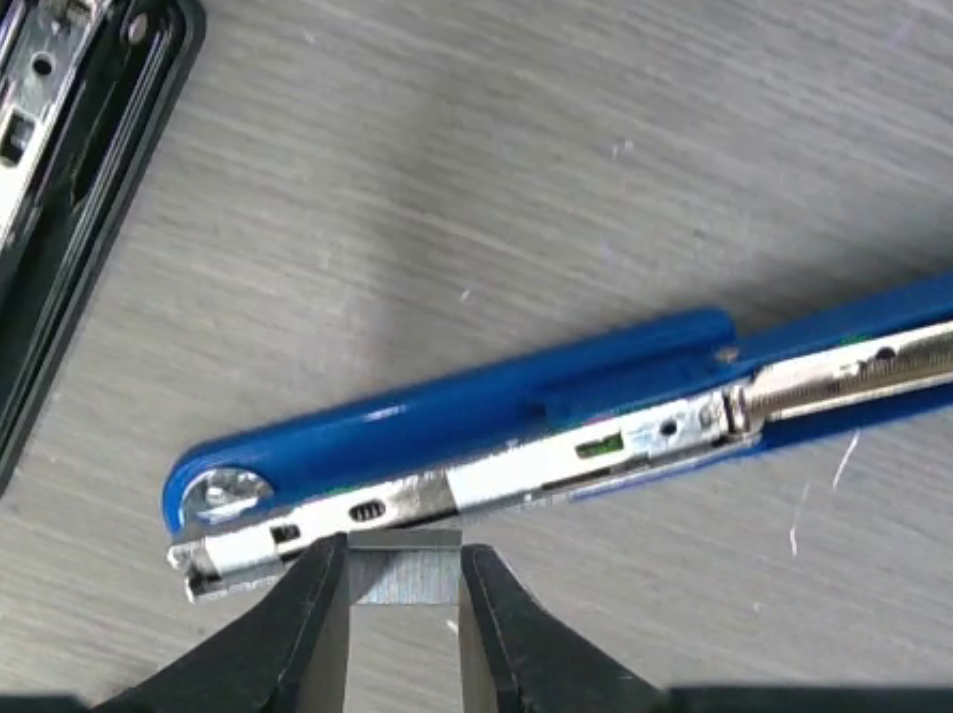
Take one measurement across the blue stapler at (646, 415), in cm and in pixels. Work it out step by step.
Real size ≈ 3.5 cm
Endpoints: (624, 330), (662, 475)
Size in the image = sqrt((662 - 624)^2 + (475 - 330)^2) = 150 px
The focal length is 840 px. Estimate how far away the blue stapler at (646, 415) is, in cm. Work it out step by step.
Depth = focal length * real size / size in the image = 840 * 3.5 / 150 = 19.6 cm
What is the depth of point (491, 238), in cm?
19.7
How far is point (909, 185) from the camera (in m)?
0.19
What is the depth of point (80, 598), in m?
0.25
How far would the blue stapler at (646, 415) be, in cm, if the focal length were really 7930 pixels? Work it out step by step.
Depth = focal length * real size / size in the image = 7930 * 3.5 / 150 = 185.0 cm
